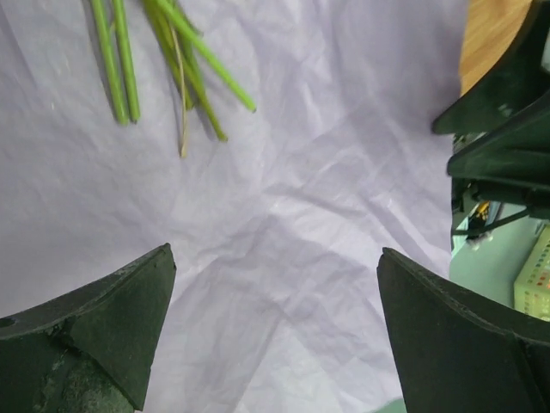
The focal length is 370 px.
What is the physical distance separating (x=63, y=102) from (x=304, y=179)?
6.52 inches

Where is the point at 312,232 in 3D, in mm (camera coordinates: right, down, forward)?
(30, 21, 296)

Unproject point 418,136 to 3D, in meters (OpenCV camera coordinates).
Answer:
(0.136, -0.066, 0.348)

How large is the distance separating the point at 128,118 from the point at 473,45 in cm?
40.5

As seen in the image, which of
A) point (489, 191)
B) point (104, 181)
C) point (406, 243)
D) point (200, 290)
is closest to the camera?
point (104, 181)

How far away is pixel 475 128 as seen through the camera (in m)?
0.322

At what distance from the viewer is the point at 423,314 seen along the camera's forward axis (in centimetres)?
10.2

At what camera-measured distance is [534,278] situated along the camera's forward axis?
26.40 inches

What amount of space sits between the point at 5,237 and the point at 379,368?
0.338 meters

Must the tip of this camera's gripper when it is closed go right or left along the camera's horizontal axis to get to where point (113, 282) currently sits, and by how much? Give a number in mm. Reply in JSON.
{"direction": "left", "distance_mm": 44}

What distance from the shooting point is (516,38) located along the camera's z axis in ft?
0.937

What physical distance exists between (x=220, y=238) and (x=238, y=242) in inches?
0.58

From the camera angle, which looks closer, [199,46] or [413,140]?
[199,46]

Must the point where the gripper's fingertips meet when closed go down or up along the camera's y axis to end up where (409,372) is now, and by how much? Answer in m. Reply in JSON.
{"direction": "down", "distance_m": 0.032}

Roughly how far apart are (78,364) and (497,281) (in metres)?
0.697

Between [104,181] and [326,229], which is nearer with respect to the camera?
[104,181]

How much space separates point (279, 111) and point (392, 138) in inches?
5.37

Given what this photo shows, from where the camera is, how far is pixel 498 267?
615 millimetres

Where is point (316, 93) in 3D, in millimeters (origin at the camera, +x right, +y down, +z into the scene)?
(31, -84, 276)

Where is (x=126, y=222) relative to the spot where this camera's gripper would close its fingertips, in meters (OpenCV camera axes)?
(-0.080, -0.010, 0.050)

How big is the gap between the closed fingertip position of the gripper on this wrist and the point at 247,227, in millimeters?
106

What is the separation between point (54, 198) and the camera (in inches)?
6.96

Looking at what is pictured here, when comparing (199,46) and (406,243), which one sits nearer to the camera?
(199,46)

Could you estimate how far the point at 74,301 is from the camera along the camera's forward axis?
0.089m

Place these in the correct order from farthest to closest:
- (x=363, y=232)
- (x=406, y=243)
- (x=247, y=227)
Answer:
1. (x=406, y=243)
2. (x=363, y=232)
3. (x=247, y=227)

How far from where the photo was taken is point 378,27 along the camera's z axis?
30.5 cm

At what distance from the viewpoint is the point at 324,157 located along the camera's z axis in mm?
293
